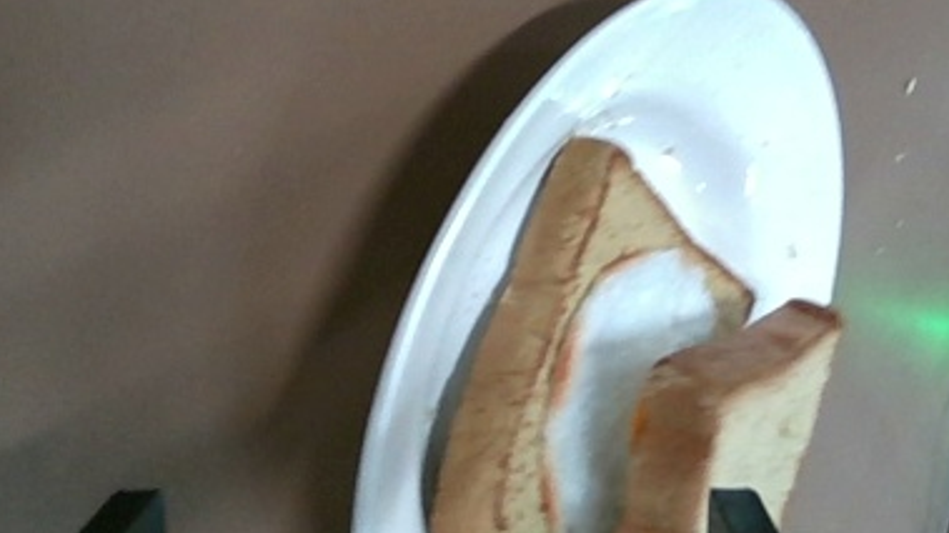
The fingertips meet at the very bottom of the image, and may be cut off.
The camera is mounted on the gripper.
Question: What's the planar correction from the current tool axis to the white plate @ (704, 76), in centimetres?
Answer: 6.9 cm right and 7.3 cm up

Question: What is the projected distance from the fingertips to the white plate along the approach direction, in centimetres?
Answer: 12.1 cm

